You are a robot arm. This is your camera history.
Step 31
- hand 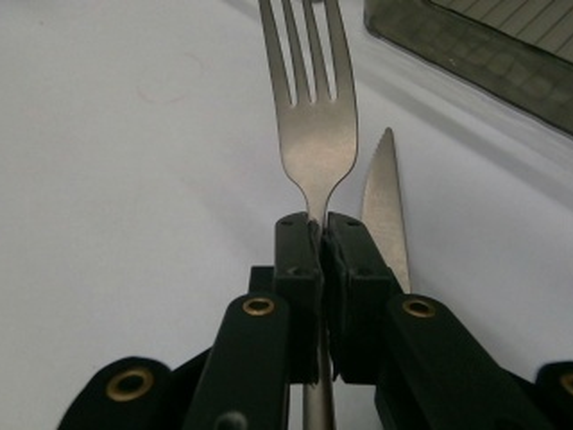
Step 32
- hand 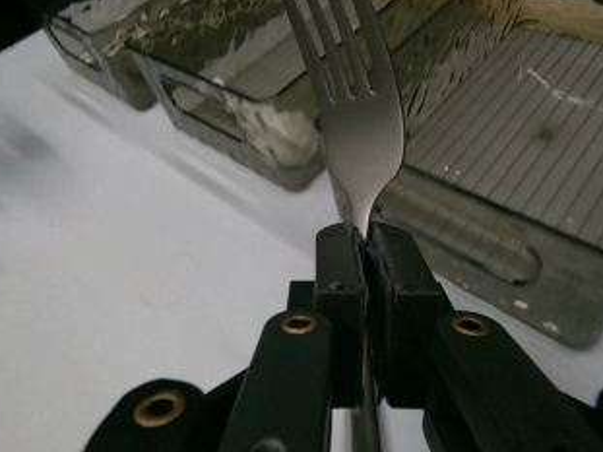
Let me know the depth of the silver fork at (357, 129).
Around 11.9 centimetres
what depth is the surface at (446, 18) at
Around 25.6 centimetres
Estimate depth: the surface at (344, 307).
Around 7.6 centimetres
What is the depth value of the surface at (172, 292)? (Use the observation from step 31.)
Around 16.1 centimetres
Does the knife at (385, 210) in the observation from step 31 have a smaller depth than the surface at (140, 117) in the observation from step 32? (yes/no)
Yes
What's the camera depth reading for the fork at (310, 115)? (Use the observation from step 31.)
Around 11.9 centimetres
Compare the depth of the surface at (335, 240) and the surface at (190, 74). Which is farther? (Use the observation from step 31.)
The surface at (190, 74)
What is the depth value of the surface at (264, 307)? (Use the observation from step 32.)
Around 23.8 centimetres
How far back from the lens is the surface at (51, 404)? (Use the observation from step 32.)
Around 23.4 centimetres
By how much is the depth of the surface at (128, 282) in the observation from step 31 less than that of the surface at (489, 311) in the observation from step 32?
4.2 centimetres
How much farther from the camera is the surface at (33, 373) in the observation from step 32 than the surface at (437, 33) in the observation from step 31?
6.6 centimetres
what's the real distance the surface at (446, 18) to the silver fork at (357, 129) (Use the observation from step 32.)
Around 18.5 centimetres
